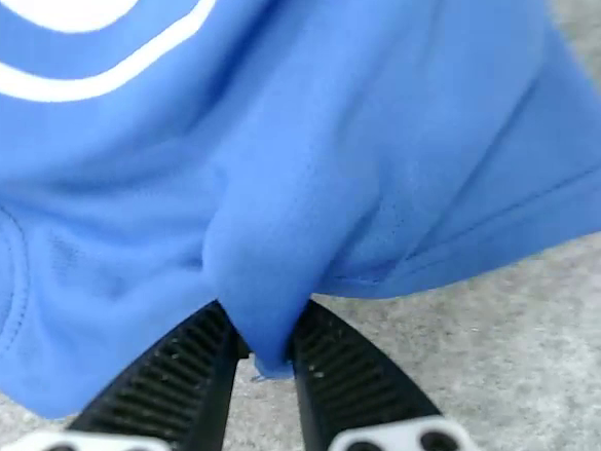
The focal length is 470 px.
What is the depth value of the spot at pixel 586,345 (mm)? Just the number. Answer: 187
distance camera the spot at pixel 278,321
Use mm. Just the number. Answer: 122
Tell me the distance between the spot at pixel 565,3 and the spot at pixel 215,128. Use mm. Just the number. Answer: 108
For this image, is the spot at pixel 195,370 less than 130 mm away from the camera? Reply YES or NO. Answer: YES
